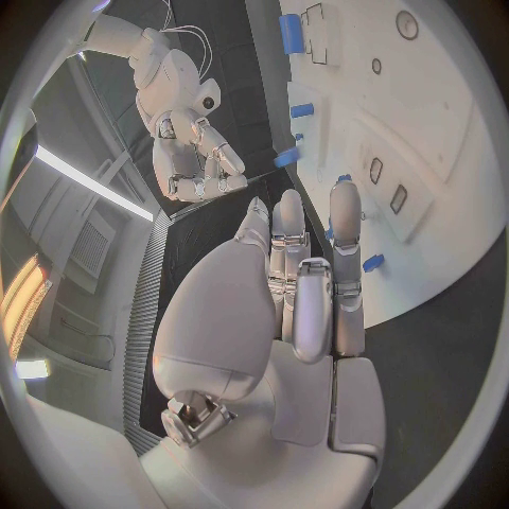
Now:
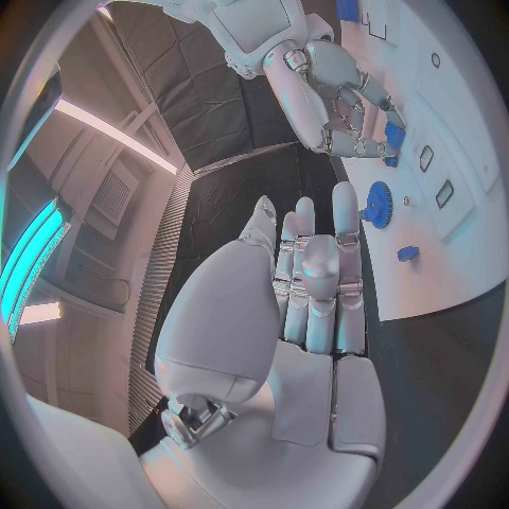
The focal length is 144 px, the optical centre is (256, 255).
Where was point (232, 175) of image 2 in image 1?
[207, 216]
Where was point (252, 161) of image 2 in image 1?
[225, 200]
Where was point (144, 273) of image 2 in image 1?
[128, 325]
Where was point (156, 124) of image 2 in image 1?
[130, 172]
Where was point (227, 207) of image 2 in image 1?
[204, 249]
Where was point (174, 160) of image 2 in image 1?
[150, 207]
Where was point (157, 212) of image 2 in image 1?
[136, 261]
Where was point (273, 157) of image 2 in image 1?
[244, 193]
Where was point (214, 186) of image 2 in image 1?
[190, 229]
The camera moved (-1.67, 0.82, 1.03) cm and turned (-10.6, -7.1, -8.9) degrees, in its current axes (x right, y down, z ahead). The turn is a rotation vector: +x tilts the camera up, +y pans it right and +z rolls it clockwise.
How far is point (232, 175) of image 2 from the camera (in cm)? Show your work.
Match in image 1: (207, 216)
Lens distortion: too large to triangulate
Estimated depth ≈ 117.0 cm
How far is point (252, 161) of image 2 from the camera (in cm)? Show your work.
Match in image 1: (225, 200)
Lens distortion: too large to triangulate
Estimated depth ≈ 113.5 cm
